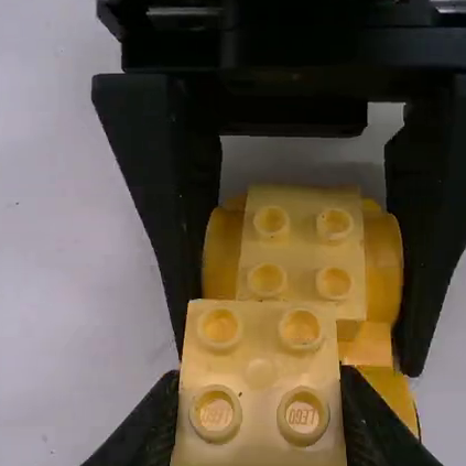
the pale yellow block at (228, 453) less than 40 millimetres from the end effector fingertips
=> yes
